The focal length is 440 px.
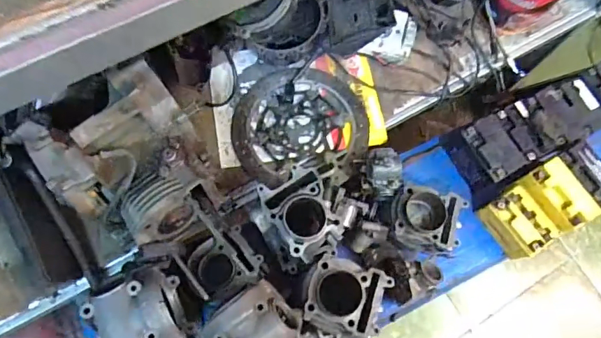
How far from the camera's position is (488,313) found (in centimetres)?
125.4

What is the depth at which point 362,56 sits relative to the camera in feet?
2.88

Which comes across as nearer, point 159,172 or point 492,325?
point 159,172

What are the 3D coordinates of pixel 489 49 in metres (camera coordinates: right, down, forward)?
(0.387, -0.246, 0.903)

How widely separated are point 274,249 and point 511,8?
2.056ft

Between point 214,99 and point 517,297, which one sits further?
point 517,297

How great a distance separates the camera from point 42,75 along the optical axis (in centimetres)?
60.9

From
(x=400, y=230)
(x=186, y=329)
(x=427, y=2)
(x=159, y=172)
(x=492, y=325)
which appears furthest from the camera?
(x=492, y=325)

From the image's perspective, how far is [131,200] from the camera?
580mm

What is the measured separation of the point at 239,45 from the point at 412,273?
514mm

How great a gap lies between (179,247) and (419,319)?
2.769ft

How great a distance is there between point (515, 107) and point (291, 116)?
41.0 centimetres

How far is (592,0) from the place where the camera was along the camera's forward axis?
0.94m

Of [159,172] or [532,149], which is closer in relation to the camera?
[159,172]

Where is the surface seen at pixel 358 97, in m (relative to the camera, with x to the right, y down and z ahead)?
(0.112, -0.138, 0.848)

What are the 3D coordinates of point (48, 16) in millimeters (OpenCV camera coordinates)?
(-134, -81, 235)

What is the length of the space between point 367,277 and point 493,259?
0.989 ft

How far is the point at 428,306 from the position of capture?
4.075 feet

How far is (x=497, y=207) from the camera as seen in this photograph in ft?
2.53

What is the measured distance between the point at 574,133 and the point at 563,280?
2.180 feet

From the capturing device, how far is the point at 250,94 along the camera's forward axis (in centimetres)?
83.9

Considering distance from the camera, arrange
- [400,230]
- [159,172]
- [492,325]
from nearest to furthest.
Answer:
[159,172]
[400,230]
[492,325]

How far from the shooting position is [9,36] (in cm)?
22.8
